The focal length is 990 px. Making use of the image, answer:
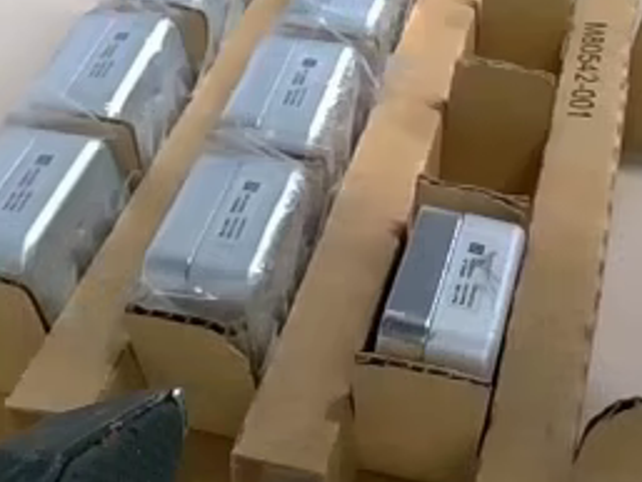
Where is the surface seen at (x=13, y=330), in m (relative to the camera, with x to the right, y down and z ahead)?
(-0.059, 0.018, 0.198)

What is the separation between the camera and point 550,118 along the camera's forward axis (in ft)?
0.791

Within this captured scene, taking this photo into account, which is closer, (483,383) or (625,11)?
(483,383)

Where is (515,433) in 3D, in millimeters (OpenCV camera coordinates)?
(35, 35, 173)

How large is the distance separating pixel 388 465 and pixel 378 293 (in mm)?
35

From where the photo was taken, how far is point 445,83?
249mm

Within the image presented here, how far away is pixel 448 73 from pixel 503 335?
0.086 m

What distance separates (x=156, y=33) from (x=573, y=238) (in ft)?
0.362

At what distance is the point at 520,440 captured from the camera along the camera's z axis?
17.2cm

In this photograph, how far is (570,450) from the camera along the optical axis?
0.169 meters

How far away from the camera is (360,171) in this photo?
0.226 m

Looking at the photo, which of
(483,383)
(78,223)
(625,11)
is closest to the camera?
(483,383)

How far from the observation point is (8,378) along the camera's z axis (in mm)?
210

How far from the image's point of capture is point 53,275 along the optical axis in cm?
19.9

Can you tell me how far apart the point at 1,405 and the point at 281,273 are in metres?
0.070

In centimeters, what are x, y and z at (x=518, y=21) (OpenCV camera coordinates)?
(5.5, -6.1, 27.7)

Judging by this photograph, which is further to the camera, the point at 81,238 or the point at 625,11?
the point at 625,11

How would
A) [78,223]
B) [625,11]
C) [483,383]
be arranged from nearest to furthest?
[483,383]
[78,223]
[625,11]

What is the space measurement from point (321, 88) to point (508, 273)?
0.065 m

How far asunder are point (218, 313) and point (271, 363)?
15mm

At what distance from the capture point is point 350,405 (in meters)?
0.182

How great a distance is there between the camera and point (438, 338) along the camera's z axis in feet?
0.578

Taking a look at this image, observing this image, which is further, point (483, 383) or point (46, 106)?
point (46, 106)
